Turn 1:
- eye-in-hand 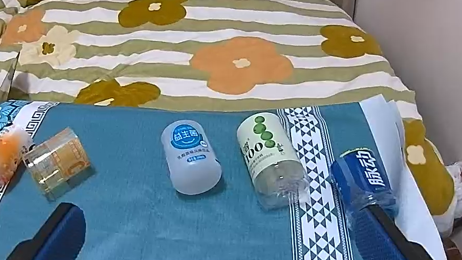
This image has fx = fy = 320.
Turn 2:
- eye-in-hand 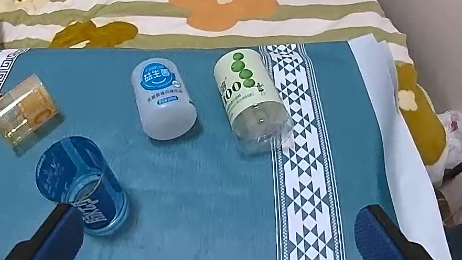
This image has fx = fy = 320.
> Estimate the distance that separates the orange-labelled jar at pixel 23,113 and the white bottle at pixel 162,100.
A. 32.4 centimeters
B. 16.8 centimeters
B
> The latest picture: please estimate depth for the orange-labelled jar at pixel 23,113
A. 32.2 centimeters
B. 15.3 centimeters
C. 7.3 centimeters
A
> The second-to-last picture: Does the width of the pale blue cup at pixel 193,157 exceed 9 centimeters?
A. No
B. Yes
A
